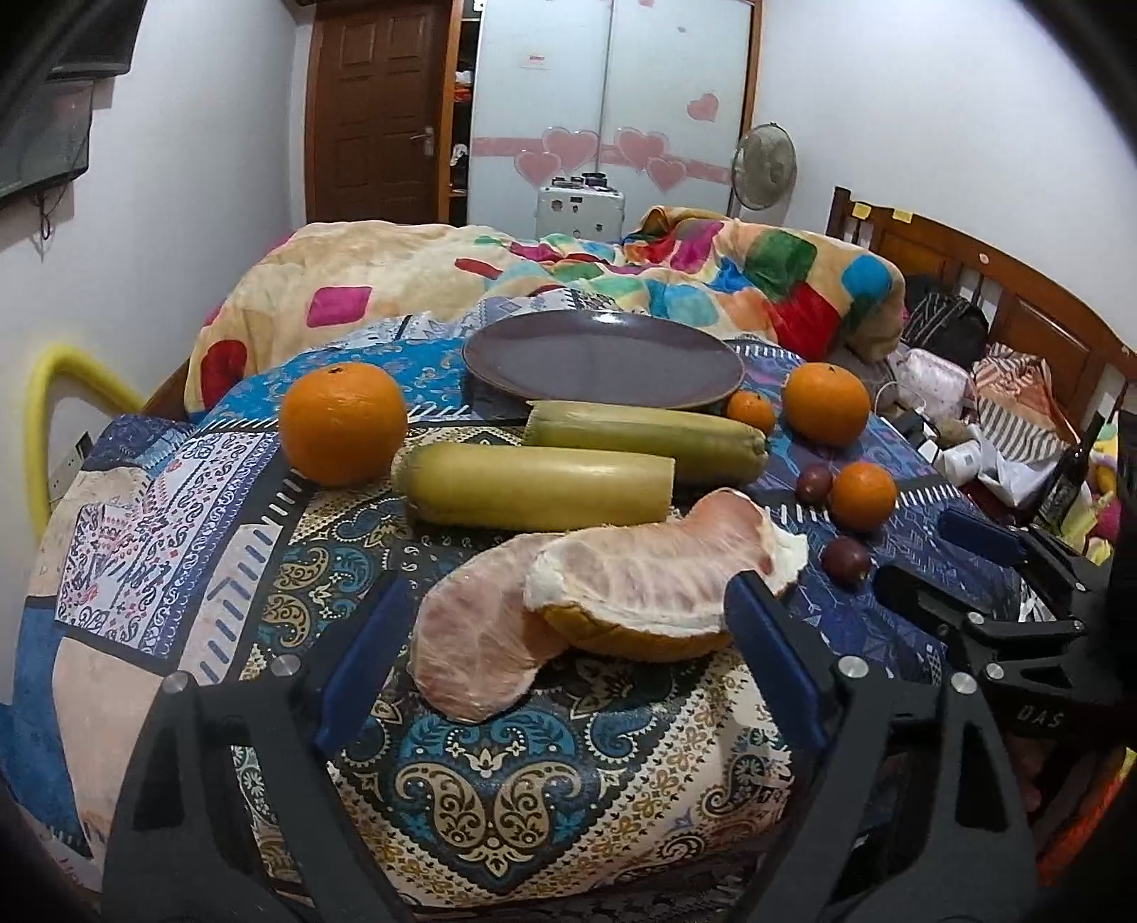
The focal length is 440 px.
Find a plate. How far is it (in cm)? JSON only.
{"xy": [605, 357], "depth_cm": 31.5}
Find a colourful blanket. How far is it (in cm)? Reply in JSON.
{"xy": [803, 290], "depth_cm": 63.5}
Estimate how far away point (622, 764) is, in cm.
9.7
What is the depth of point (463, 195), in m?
1.76
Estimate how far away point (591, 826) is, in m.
0.08
